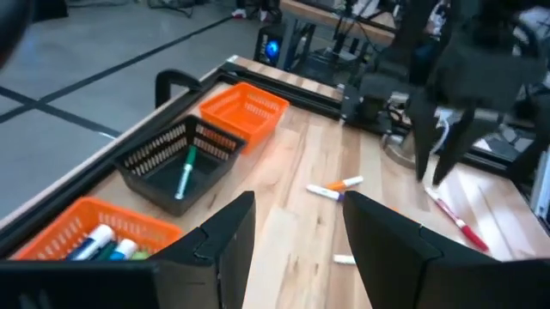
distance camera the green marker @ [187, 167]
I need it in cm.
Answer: 41.9cm
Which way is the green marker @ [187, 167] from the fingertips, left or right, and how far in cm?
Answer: 14.5cm to the left
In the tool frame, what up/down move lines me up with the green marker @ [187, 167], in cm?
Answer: 10.3cm down
